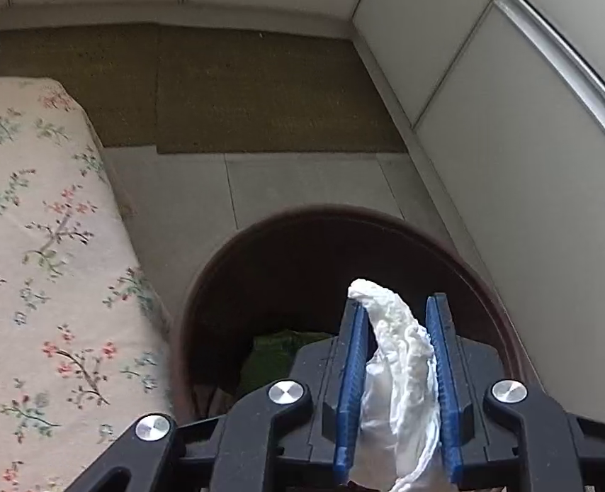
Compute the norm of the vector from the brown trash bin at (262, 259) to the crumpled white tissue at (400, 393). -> 0.251 m.
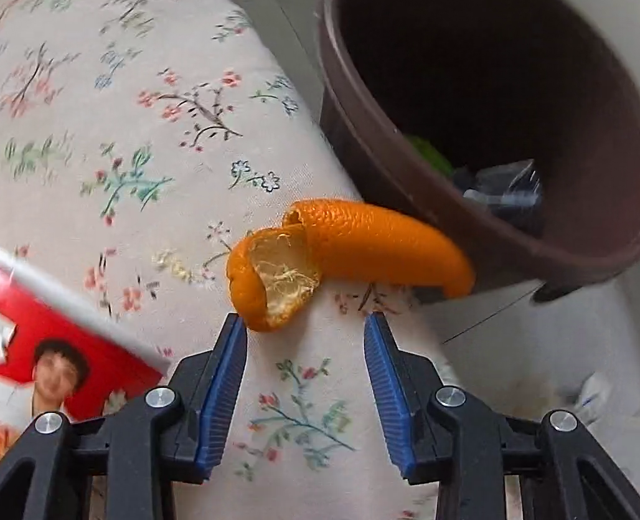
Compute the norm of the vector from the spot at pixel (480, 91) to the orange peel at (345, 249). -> 0.290 m.
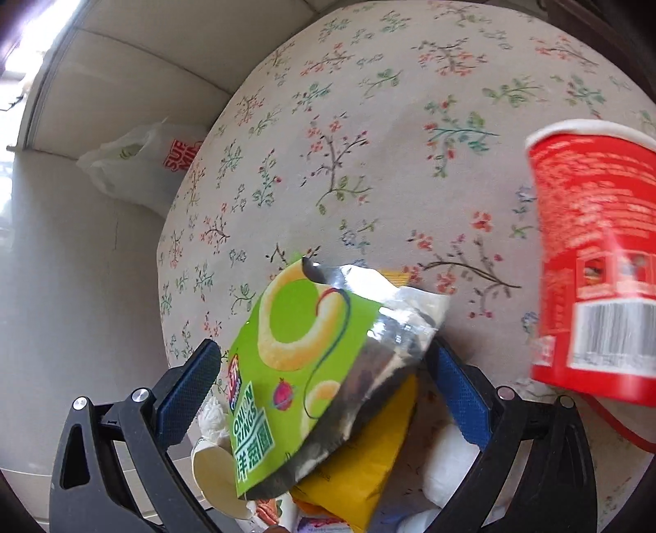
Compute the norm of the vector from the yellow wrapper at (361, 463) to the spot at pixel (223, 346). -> 0.165 m.
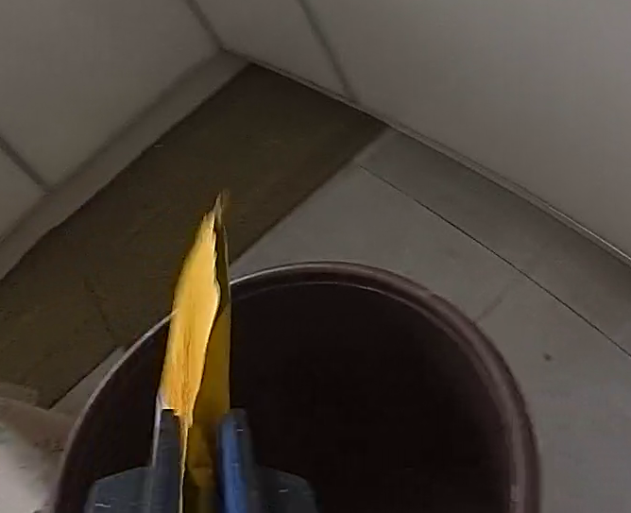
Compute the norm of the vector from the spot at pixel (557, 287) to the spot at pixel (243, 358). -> 0.363 m.
